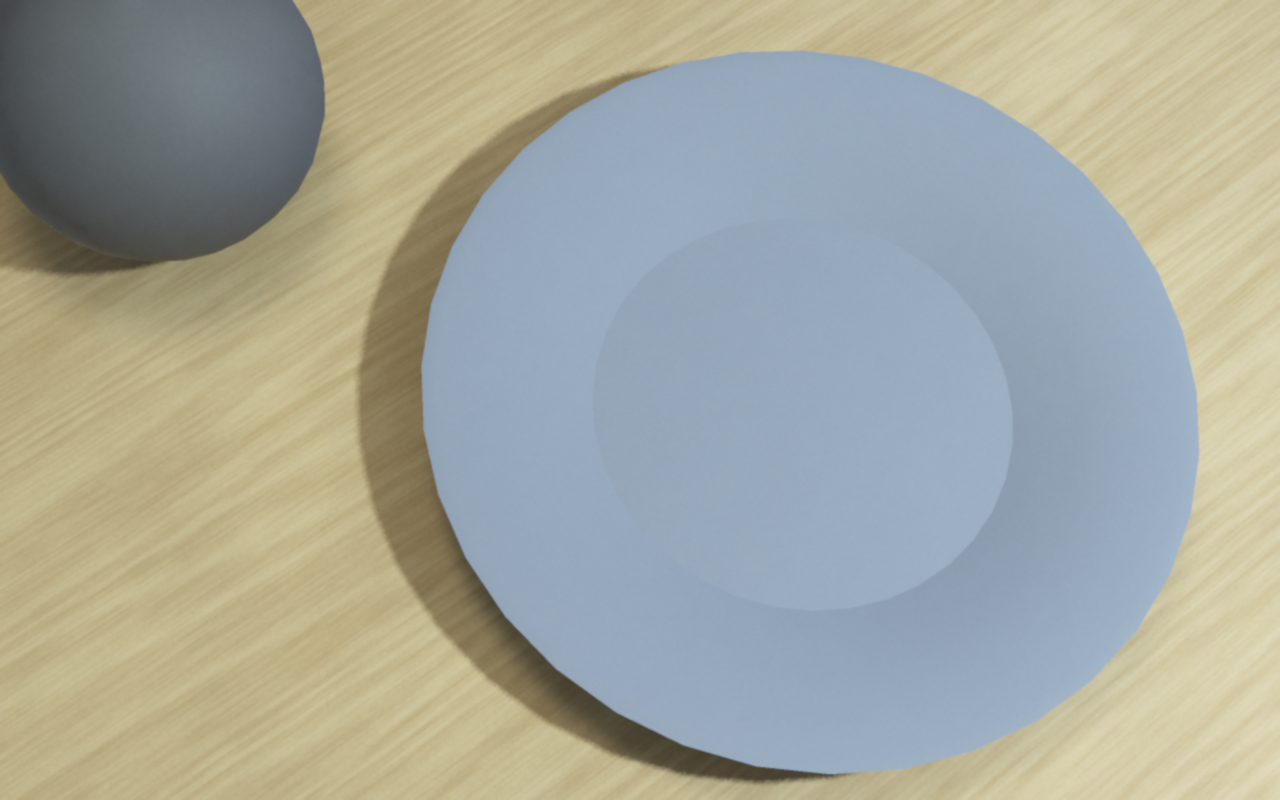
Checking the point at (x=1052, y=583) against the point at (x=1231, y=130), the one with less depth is the point at (x=1052, y=583).
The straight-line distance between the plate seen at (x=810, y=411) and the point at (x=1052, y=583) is 0.060 m.
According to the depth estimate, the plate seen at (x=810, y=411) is 0.345 m from the camera.
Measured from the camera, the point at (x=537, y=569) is 0.317 m away.
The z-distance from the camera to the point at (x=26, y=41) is 0.299 m.
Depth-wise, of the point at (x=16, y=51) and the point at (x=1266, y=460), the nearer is the point at (x=16, y=51).
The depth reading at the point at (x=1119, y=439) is 0.338 m.
